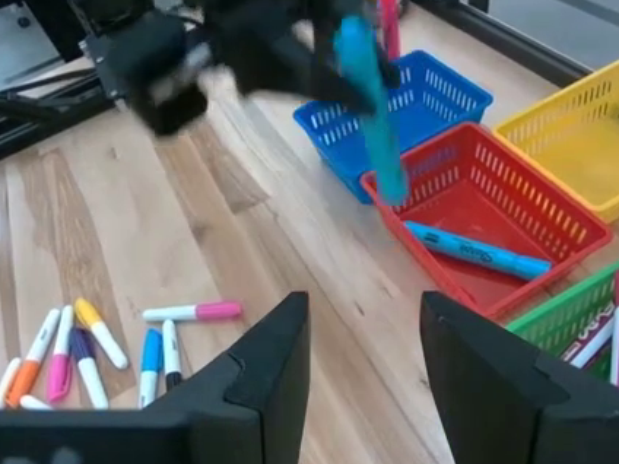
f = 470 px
Compute the depth of the blue marker located at (370, 107) in camera coordinates. Give it in centimetres.
Answer: 23.6cm
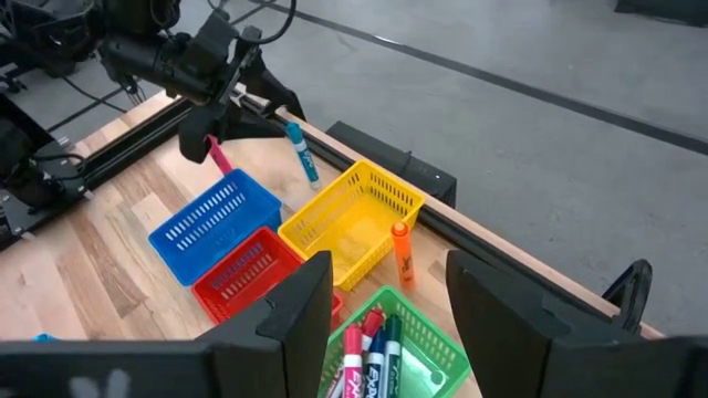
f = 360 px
Compute the depth of the marker located at (301, 154) in camera coordinates. Give it in centimetres.
Answer: 49.2cm
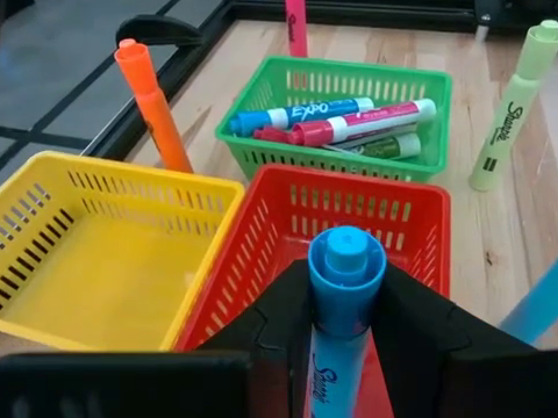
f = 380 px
Compute the depth of pixel (107, 116) in camera coordinates. Give it in centimetres.
Answer: 189.5cm
